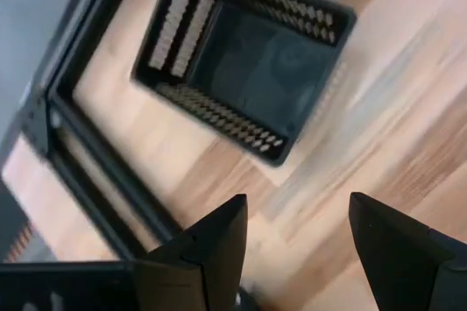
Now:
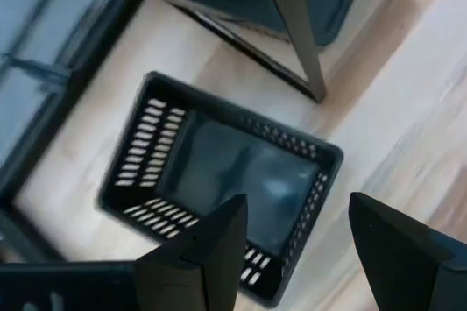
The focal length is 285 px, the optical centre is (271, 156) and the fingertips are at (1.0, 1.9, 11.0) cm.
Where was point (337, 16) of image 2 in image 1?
out of view
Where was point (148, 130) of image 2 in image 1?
[175, 20]
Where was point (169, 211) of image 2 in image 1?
[197, 97]
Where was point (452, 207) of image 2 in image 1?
out of view
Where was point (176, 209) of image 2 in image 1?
[203, 98]
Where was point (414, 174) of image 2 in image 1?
[437, 61]
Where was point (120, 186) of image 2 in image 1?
[151, 67]
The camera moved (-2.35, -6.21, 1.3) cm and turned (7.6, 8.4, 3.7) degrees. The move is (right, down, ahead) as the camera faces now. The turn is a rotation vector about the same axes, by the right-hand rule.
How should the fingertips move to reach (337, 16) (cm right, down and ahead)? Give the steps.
Match in image 1: out of view, so can't triangulate
Estimated depth ≈ 22.0 cm
Right of the camera ≈ 5.1 cm
Down from the camera ≈ -11.0 cm
From the fingertips = (right, down, depth) − fingertips = (5.1, -11.0, 22.0) − (1.0, 1.9, 11.0) = (4.1, -12.9, 11.0) cm
Between the fingers? no
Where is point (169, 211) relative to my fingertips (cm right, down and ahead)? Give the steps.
Match in image 1: (197, 97)
Lens distortion: small
With the camera's turn undone = (197, 97) rotated by (-7.6, -8.4, -3.7) degrees = (149, 140)
Disparity in y = 140 − 211 = -71 px
Pixels from centre = 140 − 156 = -16 px
Depth = (focal length × move down − pixels from centre × move ahead) ÷ disparity = (285 × (-6.21) − (-16) × 1.3) ÷ (-71) = (-1769.85 − (-20.8)) ÷ (-71) = -1749.05 ÷ (-71) = 24.6 cm
Right of the camera = (x − centre x) × depth ÷ focal length = (169 − 271) × 24.6 ÷ 285 = -8.8 cm
Down from the camera = (y − centre y) × depth ÷ focal length = (211 − 156) × 24.6 ÷ 285 = 4.7 cm
From the fingertips = (right, down, depth) − fingertips = (-8.8, 4.7, 24.6) − (1.0, 1.9, 11.0) = (-9.8, 2.8, 13.6) cm
Between the fingers? no
